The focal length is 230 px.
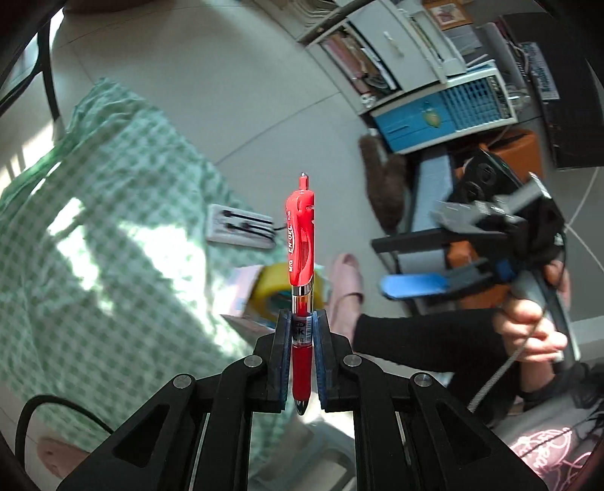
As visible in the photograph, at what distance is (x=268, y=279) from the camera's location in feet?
0.943

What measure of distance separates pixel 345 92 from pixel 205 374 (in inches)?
41.04

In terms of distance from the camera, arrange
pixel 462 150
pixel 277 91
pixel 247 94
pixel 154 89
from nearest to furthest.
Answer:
pixel 154 89 → pixel 247 94 → pixel 277 91 → pixel 462 150

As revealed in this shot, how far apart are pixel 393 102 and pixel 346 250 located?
68.0cm

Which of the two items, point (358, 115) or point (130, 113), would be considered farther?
point (358, 115)

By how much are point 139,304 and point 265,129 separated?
44.2 cm

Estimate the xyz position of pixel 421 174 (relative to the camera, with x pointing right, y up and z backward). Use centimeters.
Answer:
(48.3, 33.1, -80.8)

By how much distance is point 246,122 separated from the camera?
17.31 inches

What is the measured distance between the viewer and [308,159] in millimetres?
559

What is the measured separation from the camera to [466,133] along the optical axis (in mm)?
677

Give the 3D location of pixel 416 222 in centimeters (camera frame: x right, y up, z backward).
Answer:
(37.3, 11.1, -68.5)

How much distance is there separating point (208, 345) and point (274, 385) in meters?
0.318

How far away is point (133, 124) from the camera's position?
26.2cm

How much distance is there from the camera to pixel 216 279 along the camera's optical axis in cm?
35.8

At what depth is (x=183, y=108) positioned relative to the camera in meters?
0.341

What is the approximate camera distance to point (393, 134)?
866 millimetres

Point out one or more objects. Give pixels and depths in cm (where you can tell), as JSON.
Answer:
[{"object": "blue crate", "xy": [446, 109], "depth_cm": 64.8}, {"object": "red gel pen", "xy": [300, 234]}]

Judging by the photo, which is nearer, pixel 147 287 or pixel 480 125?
pixel 147 287
